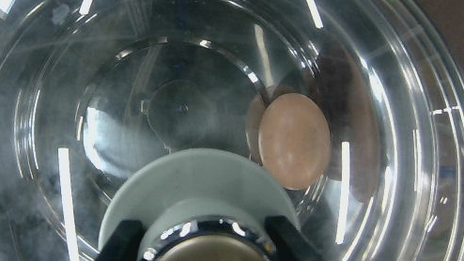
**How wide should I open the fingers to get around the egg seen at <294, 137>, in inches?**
Edge to edge, the egg seen at <294, 137> spans 1.6 inches.

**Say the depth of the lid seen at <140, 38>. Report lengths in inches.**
From where the picture was taken, the lid seen at <140, 38> is about 10.0 inches away.

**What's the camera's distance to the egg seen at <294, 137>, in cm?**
Along the camera's viewing axis, the egg seen at <294, 137> is 25.1 centimeters out.

